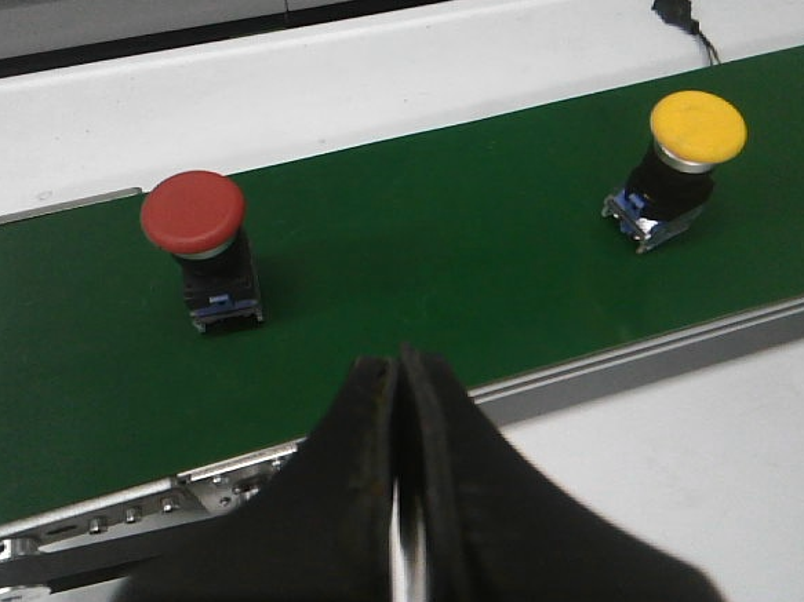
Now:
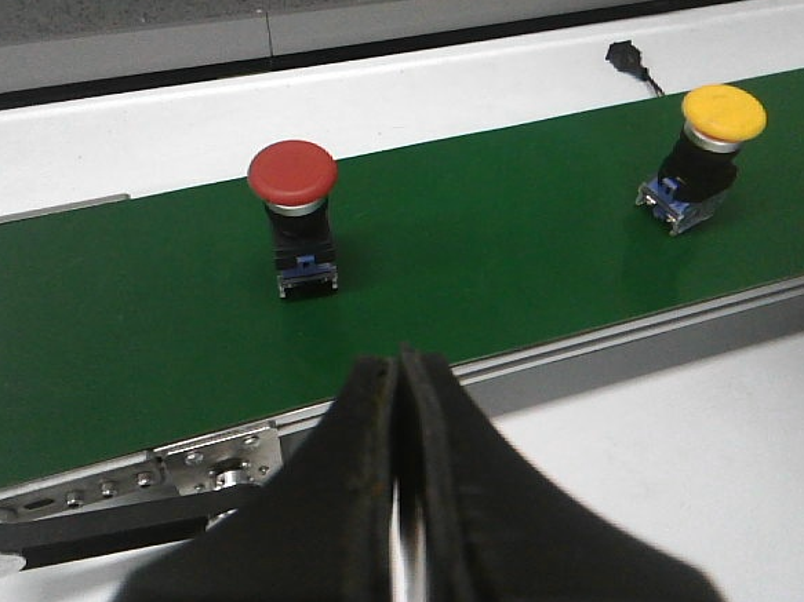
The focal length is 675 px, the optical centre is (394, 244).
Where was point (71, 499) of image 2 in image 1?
[94, 526]
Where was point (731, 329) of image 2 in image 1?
[787, 329]
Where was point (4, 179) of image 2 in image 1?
[10, 156]
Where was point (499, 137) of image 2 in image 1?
[538, 115]
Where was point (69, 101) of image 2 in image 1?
[74, 66]
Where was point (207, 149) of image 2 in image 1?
[221, 120]
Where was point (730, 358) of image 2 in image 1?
[781, 354]
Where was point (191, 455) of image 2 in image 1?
[216, 479]
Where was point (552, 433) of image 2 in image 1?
[590, 437]
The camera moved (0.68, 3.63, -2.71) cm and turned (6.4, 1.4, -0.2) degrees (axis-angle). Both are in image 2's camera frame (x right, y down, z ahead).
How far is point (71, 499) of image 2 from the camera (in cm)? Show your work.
Same point in image 1: (94, 526)
Lens distortion: small
Corrected for the turn = (94, 526) rotated by (-6.4, -1.4, 0.2) degrees = (55, 622)
Parallax in y = 622 - 499 = 123 px
Pixels from centre = 622 - 244 = 378 px
Depth = (focal length · move down - pixels from centre · move ahead) / parallax = (675 · 3.63 - 378 · (-2.71)) / 123 = (2450.25 - (-1024.38)) / 123 = 3474.63 / 123 = 28.2 cm
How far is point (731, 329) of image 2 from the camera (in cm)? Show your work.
Same point in image 1: (787, 329)
Lens distortion: small
Corrected for the turn = (787, 329) rotated by (-6.4, -1.4, 0.2) degrees = (773, 407)
Parallax in y = 407 - 329 = 78 px
Pixels from centre = 407 - 244 = 163 px
Depth = (focal length · move down - pixels from centre · move ahead) / parallax = (675 · 3.63 - 163 · (-2.71)) / 78 = (2450.25 - (-441.73)) / 78 = 2891.98 / 78 = 37.1 cm
